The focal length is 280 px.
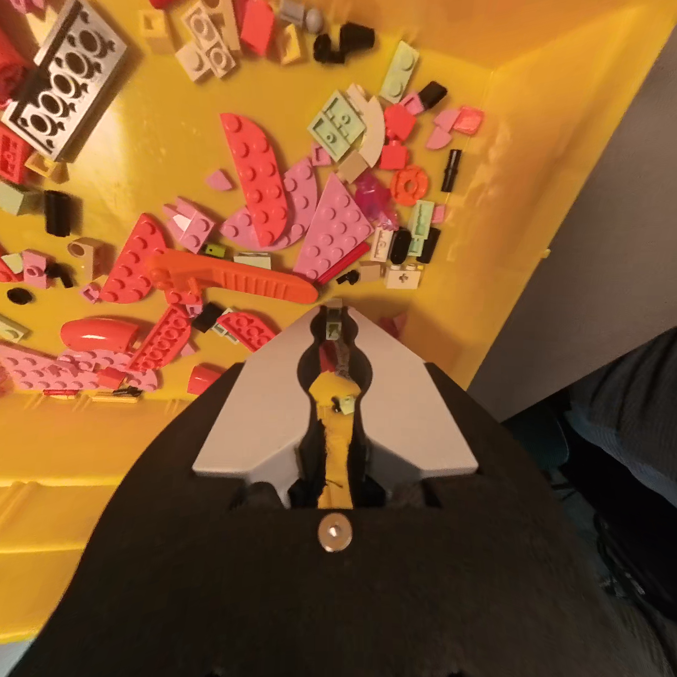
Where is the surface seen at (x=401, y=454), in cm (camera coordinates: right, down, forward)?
(1.5, 2.7, 6.7)

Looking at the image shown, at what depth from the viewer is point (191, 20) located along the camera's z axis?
3.46 inches

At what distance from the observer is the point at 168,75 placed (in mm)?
98

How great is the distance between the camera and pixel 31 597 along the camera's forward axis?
10.4 centimetres

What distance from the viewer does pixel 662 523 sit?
404 mm

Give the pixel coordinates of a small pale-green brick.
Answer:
(332, 324)

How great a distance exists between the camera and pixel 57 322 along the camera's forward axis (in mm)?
140

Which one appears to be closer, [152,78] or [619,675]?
[619,675]

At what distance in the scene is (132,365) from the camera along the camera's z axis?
15.0 cm

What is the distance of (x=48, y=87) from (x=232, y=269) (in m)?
0.079

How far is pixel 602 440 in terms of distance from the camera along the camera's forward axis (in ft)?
1.080

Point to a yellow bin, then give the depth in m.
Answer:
(513, 183), 0.100 m

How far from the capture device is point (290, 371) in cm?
9.2

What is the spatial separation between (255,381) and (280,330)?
7.2 cm

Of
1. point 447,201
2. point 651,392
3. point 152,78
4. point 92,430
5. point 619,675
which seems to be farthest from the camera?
point 651,392

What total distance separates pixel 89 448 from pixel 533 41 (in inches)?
9.52

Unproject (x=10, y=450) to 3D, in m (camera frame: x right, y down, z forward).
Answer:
(-0.156, 0.053, 0.136)

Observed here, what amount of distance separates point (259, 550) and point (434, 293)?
0.410 ft

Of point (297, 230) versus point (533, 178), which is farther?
point (297, 230)
